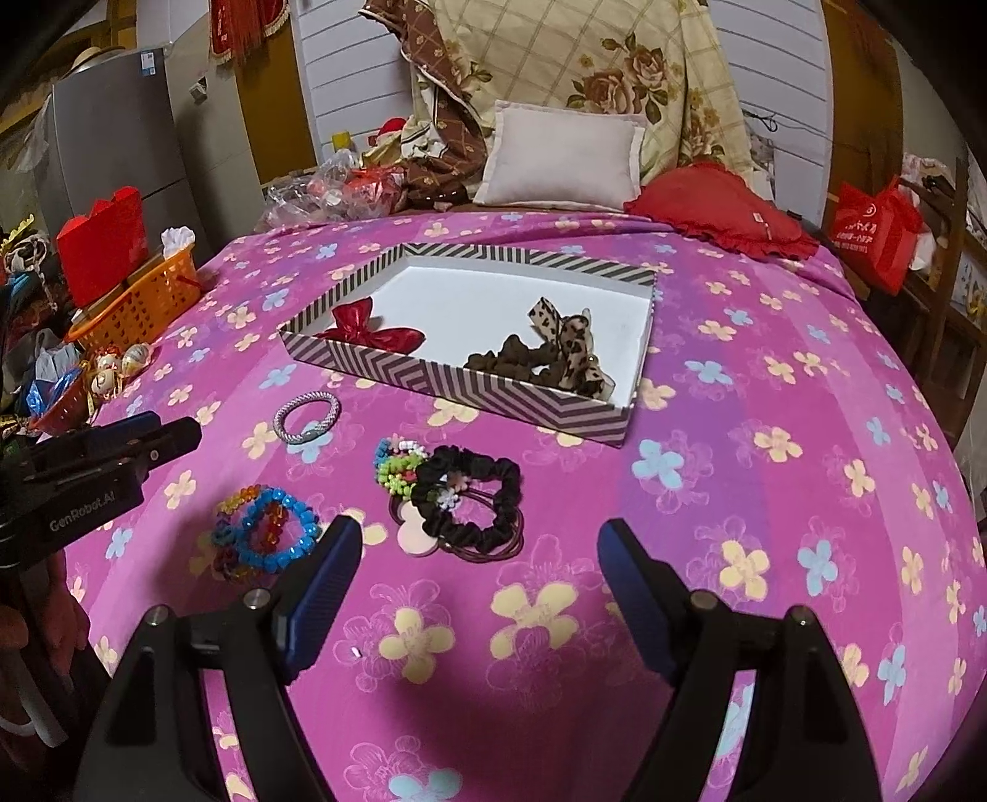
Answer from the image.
I need to know which of the white pillow near [549, 157] and the red cushion near [701, 198] is farther from the camera. -> white pillow
What's the distance to the striped box near [591, 419] from the camera position? Measure in centimetres. -> 23.0
What gripper opening do I need for the black scrunchie near [461, 538]? Measure in centimetres. -> 6.0
